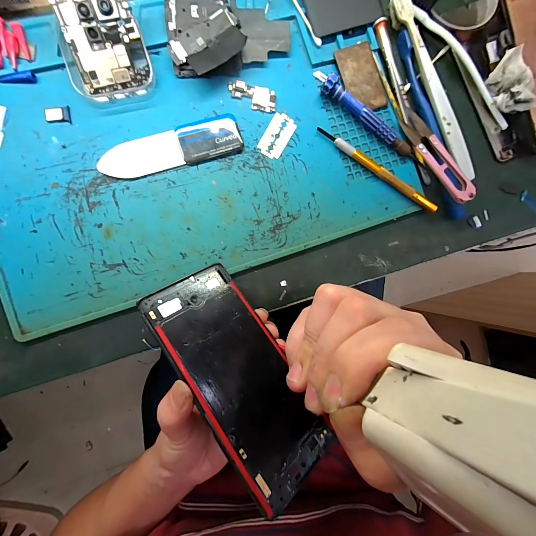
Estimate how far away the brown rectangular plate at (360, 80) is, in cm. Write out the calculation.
Opposite edges: (351, 46), (373, 110)
Actual span across the view ≈ 6.5 cm
Span in the image = √((373 − 351)² + (110 − 46)²) = 68 px
Focal length ≈ 260 px
Distance = focal length × actual span ÷ span in the image = 260 × 6.5 ÷ 68 = 24.9 cm
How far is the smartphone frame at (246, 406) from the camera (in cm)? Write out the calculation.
Opposite edges: (172, 283), (297, 491)
Actual span across the view ≈ 17.7 cm
Span in the image = √((297 − 172)² + (491 − 283)²) = 243 px
Distance = focal length × actual span ÷ span in the image = 260 × 17.7 ÷ 243 = 18.9 cm
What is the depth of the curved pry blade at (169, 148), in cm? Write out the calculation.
Opposite edges: (97, 169), (239, 132)
Actual span across the view ≈ 12.8 cm
Span in the image = √((239 − 97)² + (169 − 132)²) = 147 px
Distance = focal length × actual span ÷ span in the image = 260 × 12.8 ÷ 147 = 22.6 cm
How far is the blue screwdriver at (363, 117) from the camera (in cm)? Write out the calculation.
Opposite edges: (315, 71), (402, 156)
Actual span across the view ≈ 11.2 cm
Span in the image = √((402 − 315)² + (156 − 71)²) = 122 px
Distance = focal length × actual span ÷ span in the image = 260 × 11.2 ÷ 122 = 23.9 cm
